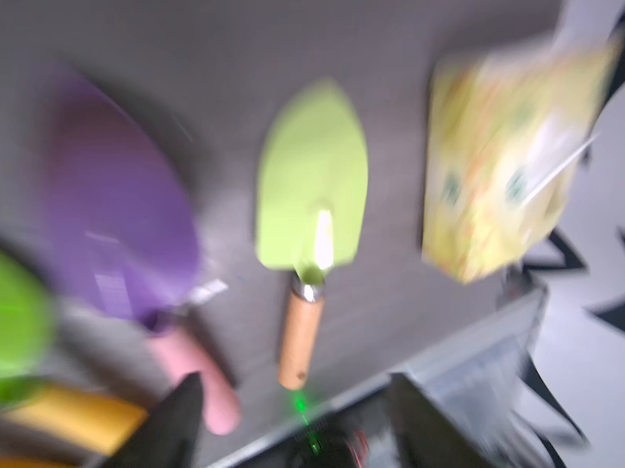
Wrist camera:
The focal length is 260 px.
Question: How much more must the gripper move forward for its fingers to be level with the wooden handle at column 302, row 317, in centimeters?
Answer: 7.4

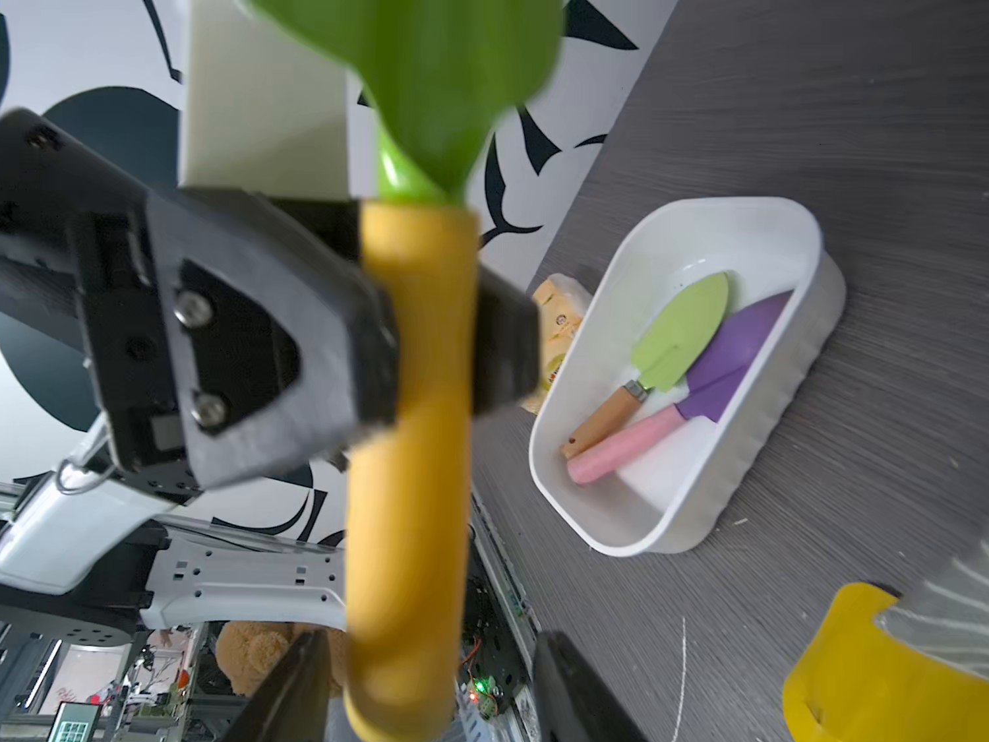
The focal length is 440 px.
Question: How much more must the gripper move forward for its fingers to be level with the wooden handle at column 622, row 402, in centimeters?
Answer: 28.7

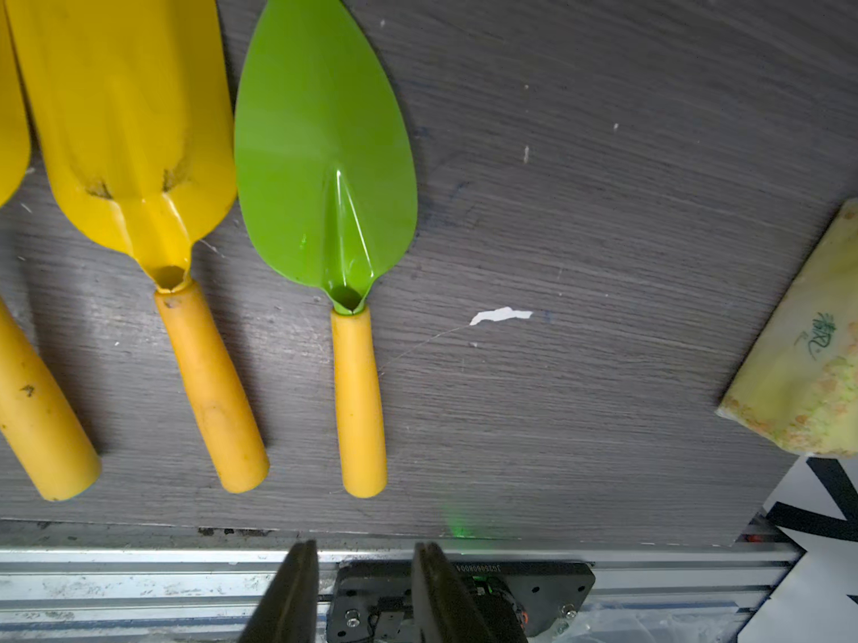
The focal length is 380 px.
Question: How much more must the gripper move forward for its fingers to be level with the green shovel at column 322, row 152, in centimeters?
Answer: 9.4

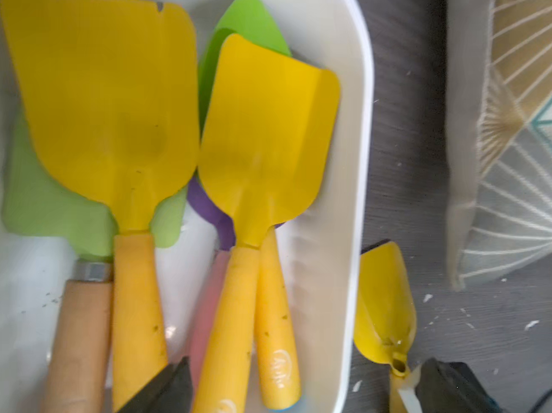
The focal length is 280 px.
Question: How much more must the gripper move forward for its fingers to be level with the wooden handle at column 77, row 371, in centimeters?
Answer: 2.1

